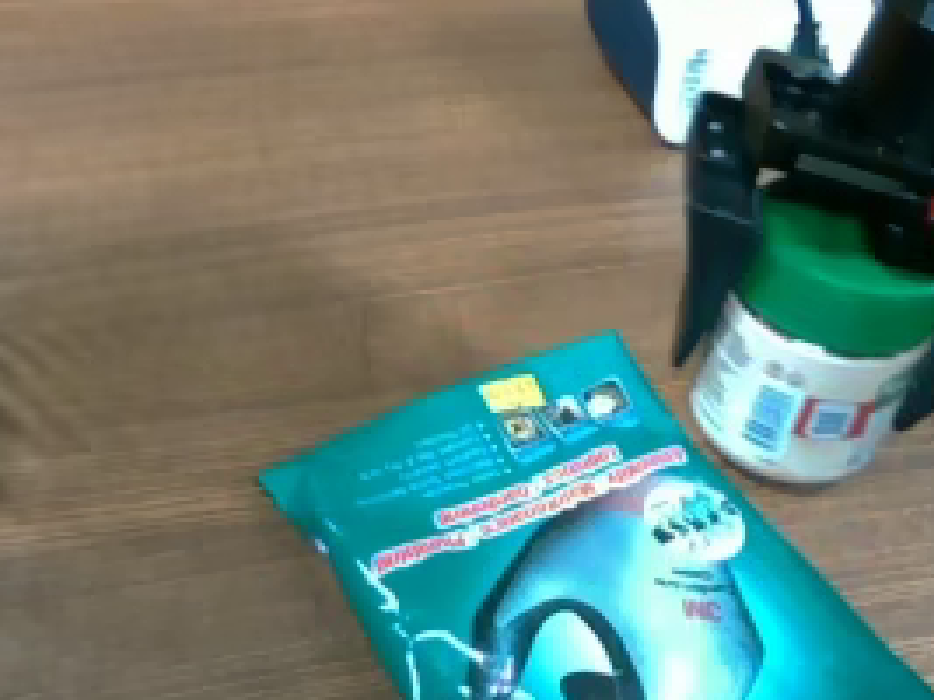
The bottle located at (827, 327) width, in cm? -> roughly 6.0 cm
